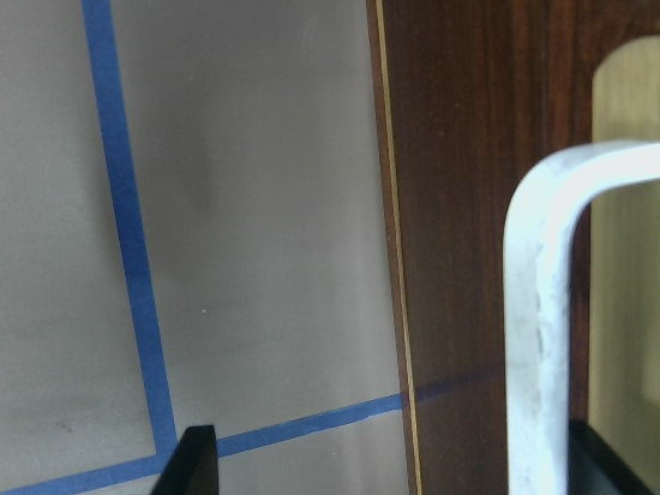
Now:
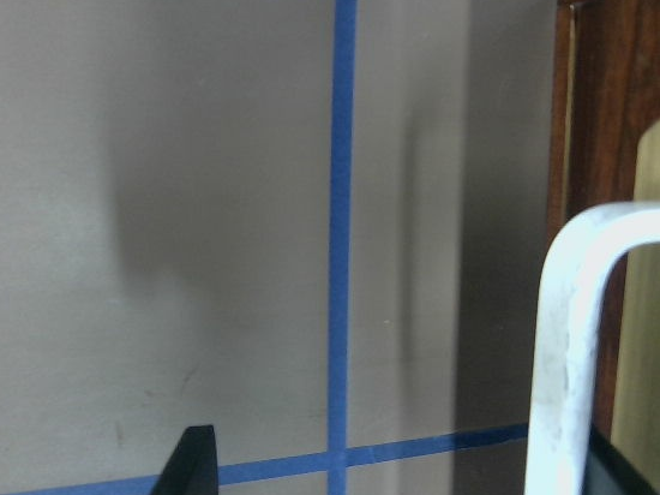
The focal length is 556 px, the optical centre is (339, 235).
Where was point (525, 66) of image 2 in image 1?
[329, 10]
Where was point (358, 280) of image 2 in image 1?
[161, 270]
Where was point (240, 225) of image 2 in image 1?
[2, 224]
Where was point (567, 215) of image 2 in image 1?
[394, 175]
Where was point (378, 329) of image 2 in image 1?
[195, 320]
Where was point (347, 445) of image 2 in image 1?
hidden
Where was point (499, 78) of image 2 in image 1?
[300, 27]
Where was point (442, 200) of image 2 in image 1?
[250, 171]
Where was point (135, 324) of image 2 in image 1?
out of view
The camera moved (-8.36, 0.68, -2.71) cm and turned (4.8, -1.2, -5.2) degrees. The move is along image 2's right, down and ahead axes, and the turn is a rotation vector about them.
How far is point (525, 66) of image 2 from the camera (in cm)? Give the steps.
Same point in image 1: (329, 10)
Lens distortion: small
Corrected for the turn = (329, 10) rotated by (-4.8, 1.2, 5.2) degrees = (359, 63)
Parallax in x = 359 - 525 = -166 px
Pixels from centre = 359 - 339 = 20 px
Depth = (focal length * move right - pixels from centre * move ahead) / parallax = (556 * (-8.36) - 20 * (-2.71)) / (-166) = (-4648.16 - (-54.2)) / (-166) = -4593.96 / (-166) = 27.7 cm
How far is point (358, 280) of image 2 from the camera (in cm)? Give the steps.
Same point in image 1: (161, 270)
Lens distortion: small
Corrected for the turn = (161, 270) rotated by (-4.8, 1.2, 5.2) degrees = (168, 301)
Parallax in x = 168 - 358 = -190 px
Pixels from centre = 168 - 339 = -171 px
Depth = (focal length * move right - pixels from centre * move ahead) / parallax = (556 * (-8.36) - (-171) * (-2.71)) / (-190) = (-4648.16 - 463.41) / (-190) = -5111.57 / (-190) = 26.9 cm
